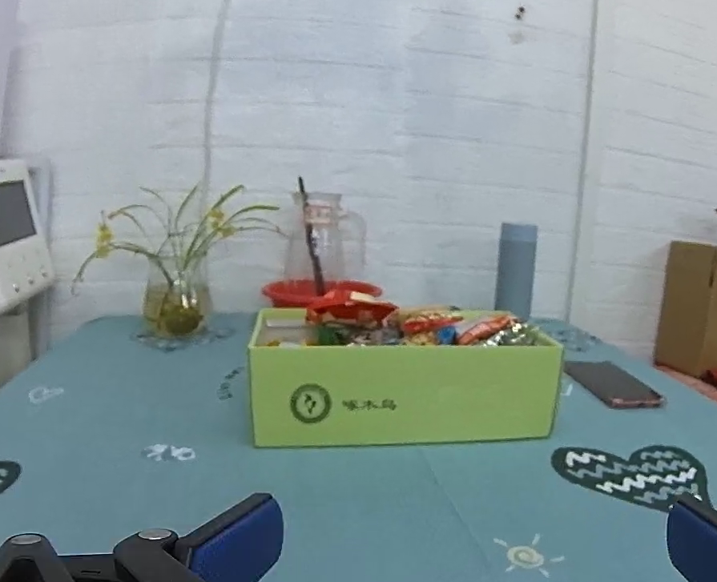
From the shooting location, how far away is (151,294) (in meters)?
0.878

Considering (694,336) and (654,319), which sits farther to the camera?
(654,319)

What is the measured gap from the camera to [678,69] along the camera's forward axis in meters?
1.035

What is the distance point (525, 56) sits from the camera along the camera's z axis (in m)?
1.007

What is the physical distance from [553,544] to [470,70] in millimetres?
858

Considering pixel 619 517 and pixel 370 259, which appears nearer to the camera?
pixel 619 517

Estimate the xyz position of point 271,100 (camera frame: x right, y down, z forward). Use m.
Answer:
(-0.157, -0.323, 0.980)

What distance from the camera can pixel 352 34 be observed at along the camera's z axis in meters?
0.973

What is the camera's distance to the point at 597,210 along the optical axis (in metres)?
1.068

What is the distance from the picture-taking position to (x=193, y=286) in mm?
896

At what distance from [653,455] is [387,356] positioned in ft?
0.872

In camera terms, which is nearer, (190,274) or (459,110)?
(190,274)

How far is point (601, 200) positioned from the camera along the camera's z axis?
1067 mm

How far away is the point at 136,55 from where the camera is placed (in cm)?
93.8

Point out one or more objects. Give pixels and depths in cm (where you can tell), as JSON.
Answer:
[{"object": "grey flask", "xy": [517, 268], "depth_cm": 90.7}, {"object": "red bowl", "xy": [320, 292]}, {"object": "phone", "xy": [613, 384], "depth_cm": 67.3}, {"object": "green box", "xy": [404, 392], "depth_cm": 51.3}]

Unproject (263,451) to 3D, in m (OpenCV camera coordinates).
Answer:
(-0.087, 0.137, 0.508)

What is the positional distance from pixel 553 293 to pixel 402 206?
33.3 centimetres

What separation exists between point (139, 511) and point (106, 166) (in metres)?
0.734
